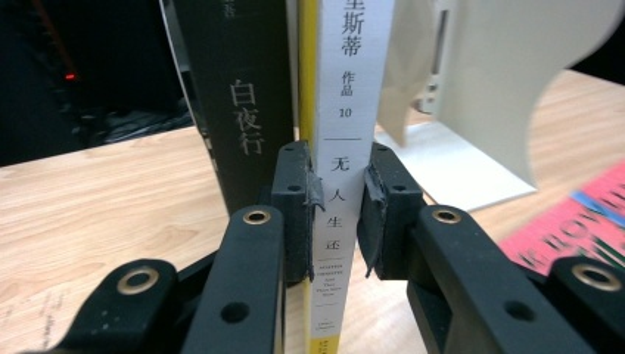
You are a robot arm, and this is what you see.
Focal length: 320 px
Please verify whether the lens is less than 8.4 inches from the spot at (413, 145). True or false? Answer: False
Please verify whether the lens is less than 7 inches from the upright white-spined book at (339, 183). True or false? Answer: True
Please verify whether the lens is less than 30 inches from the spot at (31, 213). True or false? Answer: True
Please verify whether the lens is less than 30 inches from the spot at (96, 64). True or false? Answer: False
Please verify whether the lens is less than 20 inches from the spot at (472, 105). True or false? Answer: True
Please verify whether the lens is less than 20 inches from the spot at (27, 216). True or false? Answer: True
